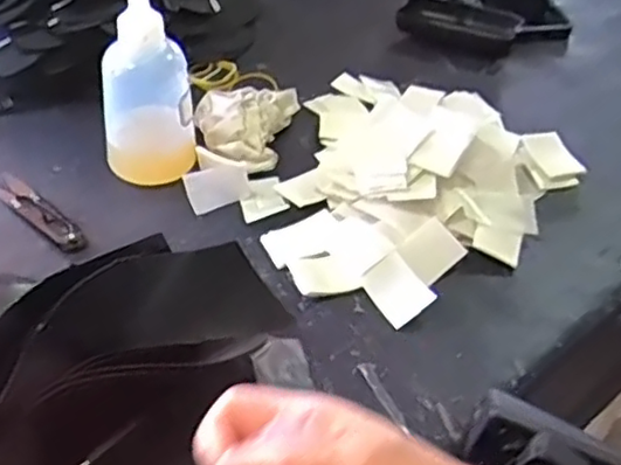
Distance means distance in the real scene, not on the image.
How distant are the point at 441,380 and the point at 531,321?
0.076m

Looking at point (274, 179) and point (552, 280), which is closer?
point (552, 280)

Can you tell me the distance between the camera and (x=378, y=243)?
1.603 ft

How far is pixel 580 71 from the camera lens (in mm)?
699

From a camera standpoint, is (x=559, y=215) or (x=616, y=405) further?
(x=616, y=405)

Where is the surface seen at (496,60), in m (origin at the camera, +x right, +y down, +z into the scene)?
(0.170, -0.158, 0.700)

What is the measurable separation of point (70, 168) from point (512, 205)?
1.040ft

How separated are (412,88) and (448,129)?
14.2 cm

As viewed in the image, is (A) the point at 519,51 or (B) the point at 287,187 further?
(A) the point at 519,51

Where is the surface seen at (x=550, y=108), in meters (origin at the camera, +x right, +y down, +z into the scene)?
(0.204, -0.107, 0.657)

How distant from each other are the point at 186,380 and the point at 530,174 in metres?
0.322

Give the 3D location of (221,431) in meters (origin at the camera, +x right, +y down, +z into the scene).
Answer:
(-0.036, 0.082, 0.306)

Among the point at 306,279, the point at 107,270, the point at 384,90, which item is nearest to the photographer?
the point at 107,270

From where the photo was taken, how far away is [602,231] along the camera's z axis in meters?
0.524

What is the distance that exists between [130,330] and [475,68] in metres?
0.434

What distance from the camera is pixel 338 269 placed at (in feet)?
1.561

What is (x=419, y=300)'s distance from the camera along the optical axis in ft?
1.504

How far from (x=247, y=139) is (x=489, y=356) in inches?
8.96

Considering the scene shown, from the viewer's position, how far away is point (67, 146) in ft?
1.851

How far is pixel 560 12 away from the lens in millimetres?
751

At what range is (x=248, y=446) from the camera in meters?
0.297

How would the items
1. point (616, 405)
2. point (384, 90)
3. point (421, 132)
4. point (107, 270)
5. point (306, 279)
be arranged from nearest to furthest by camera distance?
1. point (107, 270)
2. point (306, 279)
3. point (421, 132)
4. point (384, 90)
5. point (616, 405)

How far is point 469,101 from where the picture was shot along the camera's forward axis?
638mm
